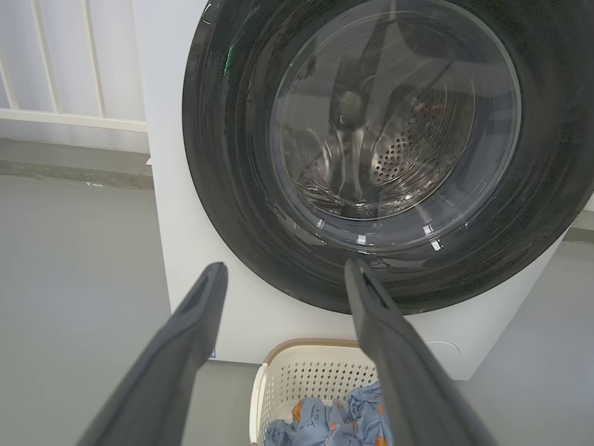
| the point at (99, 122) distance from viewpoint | 110 cm. |
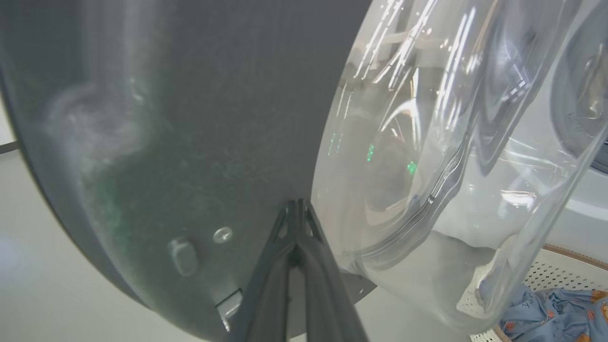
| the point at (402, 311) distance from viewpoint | 48 cm. |
